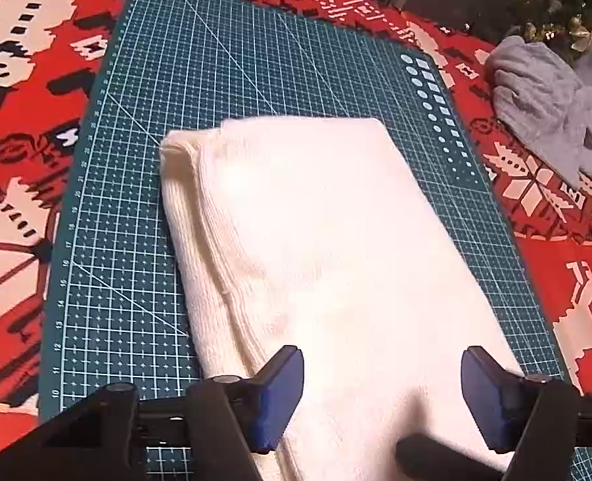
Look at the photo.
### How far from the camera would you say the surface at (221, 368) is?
Roughly 18.2 cm.

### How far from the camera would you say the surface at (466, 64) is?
Roughly 49.7 cm.

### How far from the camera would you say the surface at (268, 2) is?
Roughly 42.1 cm.

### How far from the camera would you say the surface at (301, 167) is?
Roughly 22.5 cm.

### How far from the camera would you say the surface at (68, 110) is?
Roughly 26.2 cm.

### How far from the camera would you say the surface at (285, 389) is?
Roughly 12.5 cm.

